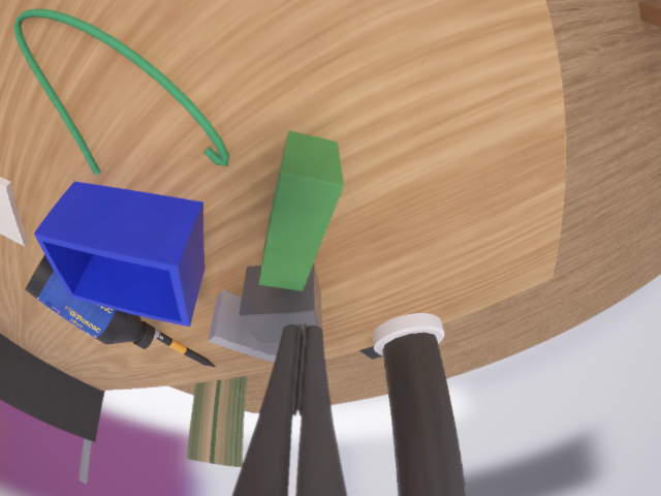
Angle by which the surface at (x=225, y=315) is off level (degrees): 90 degrees
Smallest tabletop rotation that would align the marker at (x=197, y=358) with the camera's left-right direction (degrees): 67 degrees
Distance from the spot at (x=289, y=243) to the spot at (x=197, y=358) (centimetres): 32.8cm
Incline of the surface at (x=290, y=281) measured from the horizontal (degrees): 0 degrees
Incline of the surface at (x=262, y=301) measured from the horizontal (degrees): 90 degrees
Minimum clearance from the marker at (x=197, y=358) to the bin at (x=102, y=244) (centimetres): 14.7cm
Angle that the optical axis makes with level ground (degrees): 43 degrees
